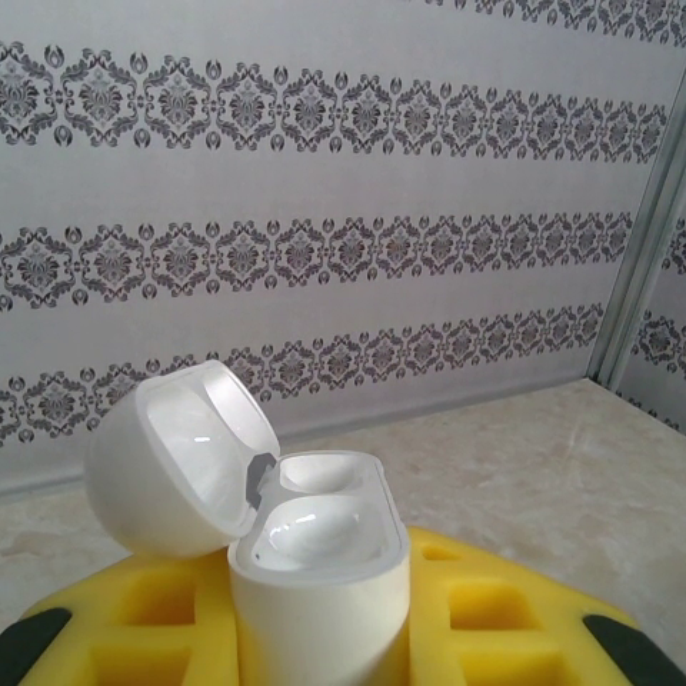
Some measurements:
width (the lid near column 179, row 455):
2 cm
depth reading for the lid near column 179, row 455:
7 cm
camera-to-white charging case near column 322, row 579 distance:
6 cm
